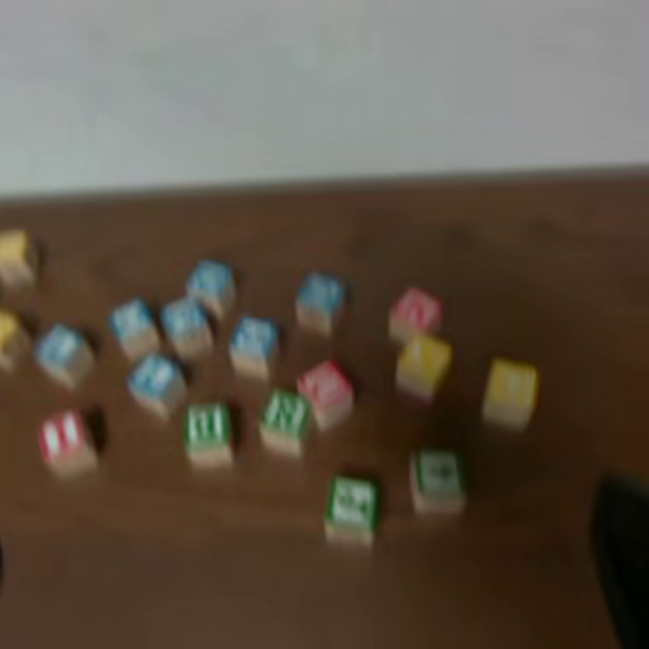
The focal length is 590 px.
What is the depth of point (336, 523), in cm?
36.7
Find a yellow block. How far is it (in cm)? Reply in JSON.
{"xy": [424, 359], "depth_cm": 42.6}
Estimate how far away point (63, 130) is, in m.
0.565
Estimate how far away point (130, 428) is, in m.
0.454
